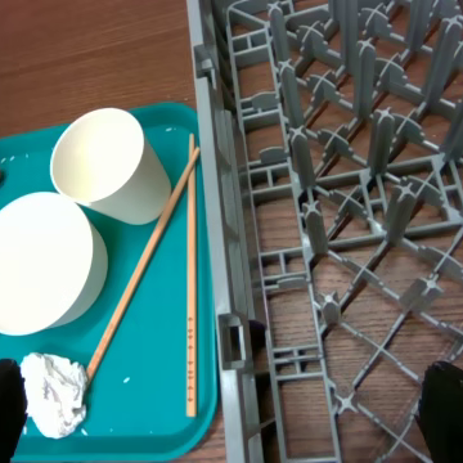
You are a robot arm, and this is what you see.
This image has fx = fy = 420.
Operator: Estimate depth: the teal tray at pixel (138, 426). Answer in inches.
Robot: 12.6 in
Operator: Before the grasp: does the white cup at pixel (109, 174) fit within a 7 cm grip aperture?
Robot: no
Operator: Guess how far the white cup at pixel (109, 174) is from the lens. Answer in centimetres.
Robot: 35.2 cm
